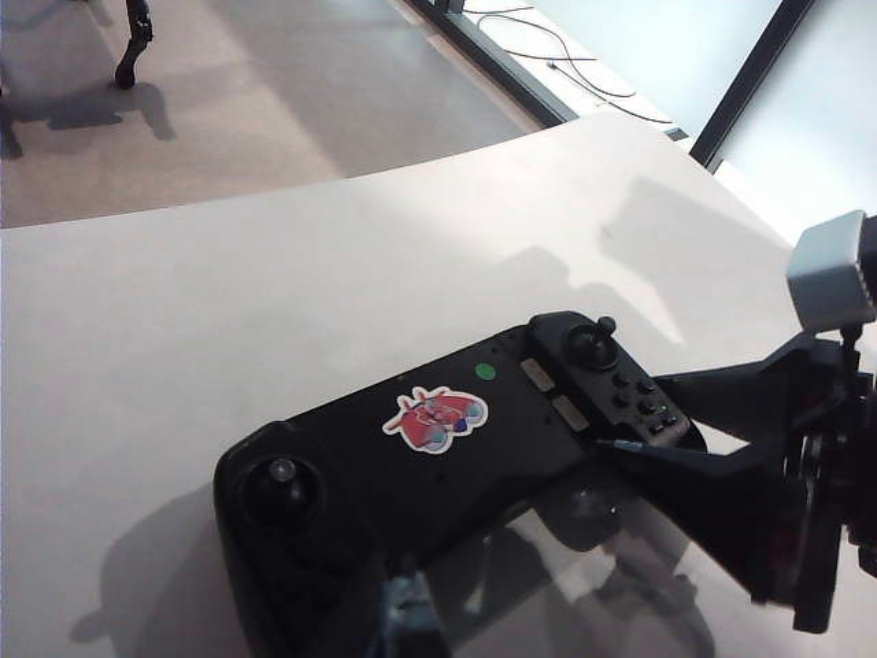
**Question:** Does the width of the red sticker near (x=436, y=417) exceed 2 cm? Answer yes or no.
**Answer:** yes

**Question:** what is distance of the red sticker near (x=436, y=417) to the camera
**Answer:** Approximately 29.3 cm.

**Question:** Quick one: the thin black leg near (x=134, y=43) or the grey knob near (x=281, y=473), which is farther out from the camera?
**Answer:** The thin black leg.

